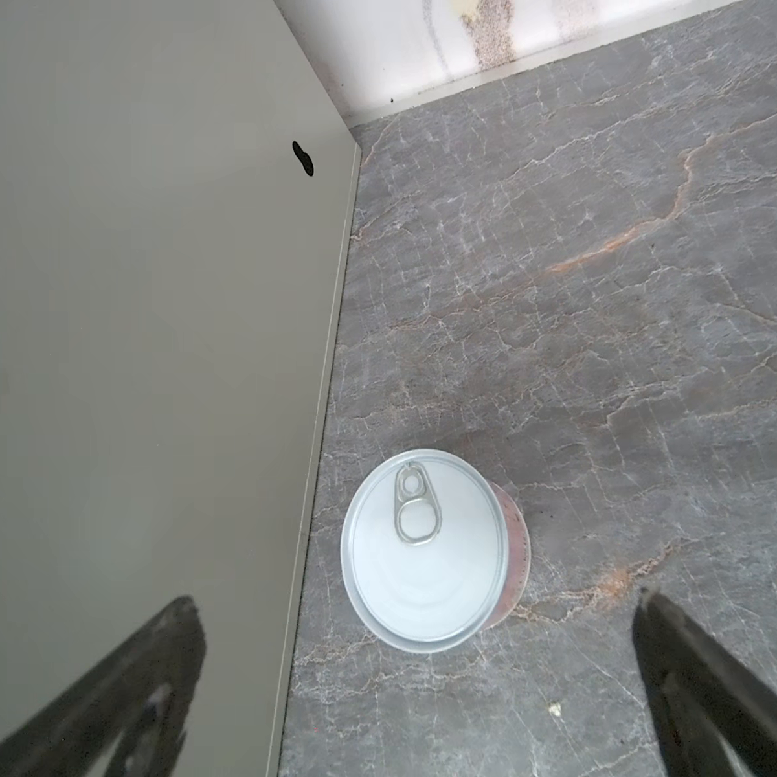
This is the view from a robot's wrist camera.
What's the approach distance from the fingertips to the pink can?
7.2 centimetres

what sideways move puts the gripper in line with the pink can?
0.5 centimetres right

